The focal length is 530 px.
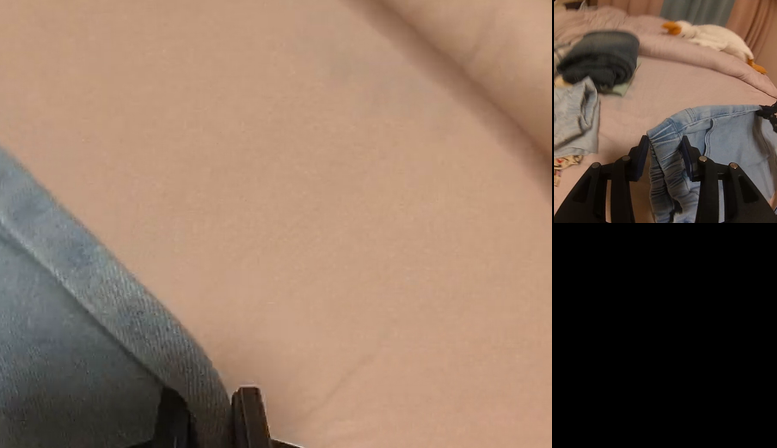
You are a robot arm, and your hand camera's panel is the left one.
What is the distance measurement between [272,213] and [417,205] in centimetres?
7.2

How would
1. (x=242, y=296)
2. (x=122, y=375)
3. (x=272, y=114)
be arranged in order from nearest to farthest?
1. (x=122, y=375)
2. (x=242, y=296)
3. (x=272, y=114)

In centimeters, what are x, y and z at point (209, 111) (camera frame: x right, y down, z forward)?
(-2.7, -4.6, 21.5)

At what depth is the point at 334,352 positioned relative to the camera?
0.581 feet

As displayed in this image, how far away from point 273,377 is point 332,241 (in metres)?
0.061

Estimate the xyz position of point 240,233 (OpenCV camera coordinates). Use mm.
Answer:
(-13, 4, 188)

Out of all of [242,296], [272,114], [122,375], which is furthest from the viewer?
[272,114]

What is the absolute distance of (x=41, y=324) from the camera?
0.115 metres

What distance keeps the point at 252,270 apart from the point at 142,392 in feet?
0.245

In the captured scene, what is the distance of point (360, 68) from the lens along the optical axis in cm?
27.2

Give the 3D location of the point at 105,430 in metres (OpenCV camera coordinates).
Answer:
(-0.038, 0.046, 0.109)

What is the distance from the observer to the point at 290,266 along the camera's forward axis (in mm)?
189

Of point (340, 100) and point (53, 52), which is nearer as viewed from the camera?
point (53, 52)

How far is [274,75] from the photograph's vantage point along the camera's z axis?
24.3 centimetres

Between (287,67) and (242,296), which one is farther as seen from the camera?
(287,67)

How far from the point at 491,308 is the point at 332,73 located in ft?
0.446

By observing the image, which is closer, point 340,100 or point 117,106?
point 117,106

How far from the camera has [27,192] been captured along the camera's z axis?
0.135 meters

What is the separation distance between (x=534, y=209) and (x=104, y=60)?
8.98 inches

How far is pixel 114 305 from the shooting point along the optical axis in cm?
12.3

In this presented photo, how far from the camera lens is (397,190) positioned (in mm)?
231

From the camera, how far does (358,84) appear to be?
10.36 inches

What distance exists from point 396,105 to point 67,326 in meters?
0.205
